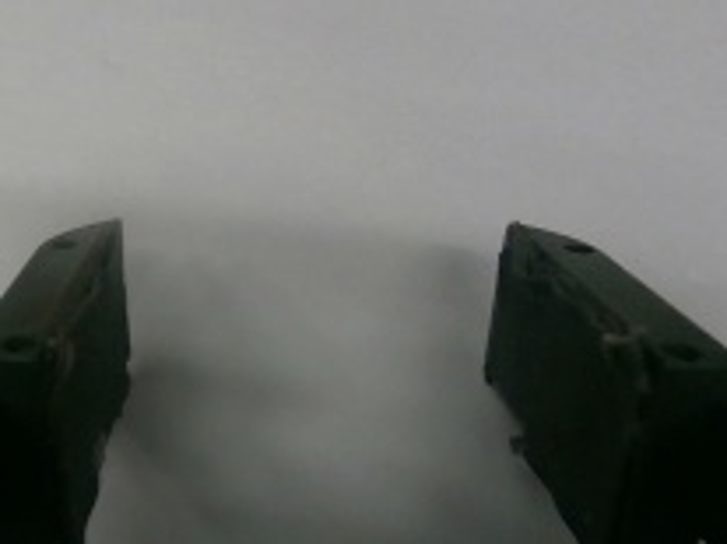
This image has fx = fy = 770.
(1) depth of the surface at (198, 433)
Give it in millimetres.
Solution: 116
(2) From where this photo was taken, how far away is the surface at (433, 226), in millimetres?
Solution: 138
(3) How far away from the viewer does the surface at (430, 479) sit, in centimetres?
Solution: 11.8
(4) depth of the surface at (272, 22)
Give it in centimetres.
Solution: 15.5
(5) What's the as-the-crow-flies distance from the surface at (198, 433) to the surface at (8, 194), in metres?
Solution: 0.056
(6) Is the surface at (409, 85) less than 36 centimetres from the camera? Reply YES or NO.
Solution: YES
